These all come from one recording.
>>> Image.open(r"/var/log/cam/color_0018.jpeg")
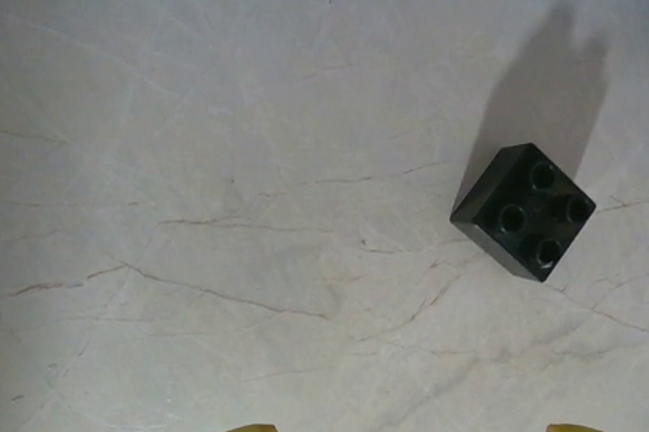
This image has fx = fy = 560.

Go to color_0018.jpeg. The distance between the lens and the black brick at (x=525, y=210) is 17.1 cm.
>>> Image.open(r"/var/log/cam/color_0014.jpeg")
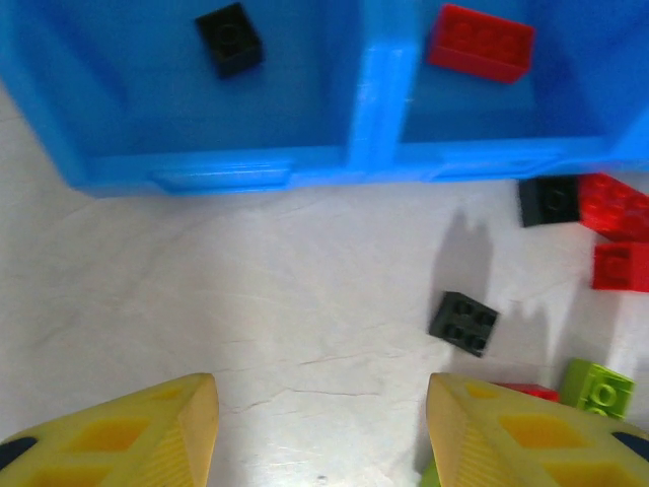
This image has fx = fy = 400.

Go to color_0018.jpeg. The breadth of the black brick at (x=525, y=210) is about 3.6 cm.
